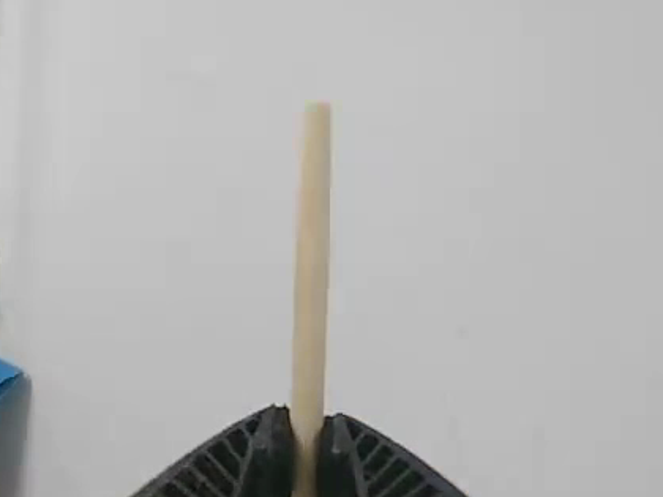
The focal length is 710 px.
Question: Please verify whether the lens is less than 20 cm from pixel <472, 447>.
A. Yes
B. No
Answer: B

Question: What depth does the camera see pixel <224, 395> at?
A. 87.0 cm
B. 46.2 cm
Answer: B

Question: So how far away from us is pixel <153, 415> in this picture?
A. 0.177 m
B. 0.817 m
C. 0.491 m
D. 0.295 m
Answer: C

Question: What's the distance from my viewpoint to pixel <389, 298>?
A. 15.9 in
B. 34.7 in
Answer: A

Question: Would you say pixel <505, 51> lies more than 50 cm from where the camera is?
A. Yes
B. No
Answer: B

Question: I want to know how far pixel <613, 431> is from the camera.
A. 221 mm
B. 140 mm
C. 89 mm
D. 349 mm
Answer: D

